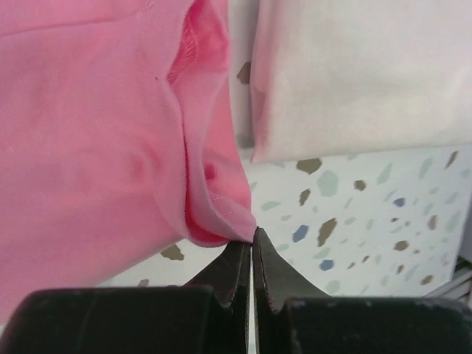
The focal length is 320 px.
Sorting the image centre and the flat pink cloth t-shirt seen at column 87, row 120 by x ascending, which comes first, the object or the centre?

the object

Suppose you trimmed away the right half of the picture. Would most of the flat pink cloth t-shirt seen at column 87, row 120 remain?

yes

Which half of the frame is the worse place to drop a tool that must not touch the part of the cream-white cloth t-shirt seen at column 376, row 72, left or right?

right

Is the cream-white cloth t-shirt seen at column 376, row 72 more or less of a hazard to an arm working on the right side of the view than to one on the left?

more

